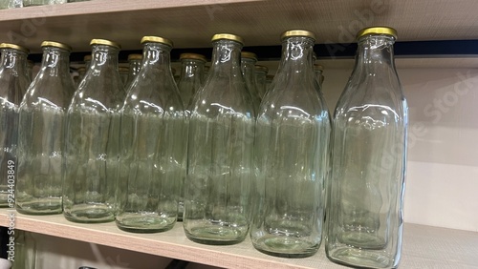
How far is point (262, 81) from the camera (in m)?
0.78
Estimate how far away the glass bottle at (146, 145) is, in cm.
68.0
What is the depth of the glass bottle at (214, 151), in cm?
63.4
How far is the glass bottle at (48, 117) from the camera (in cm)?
77.1
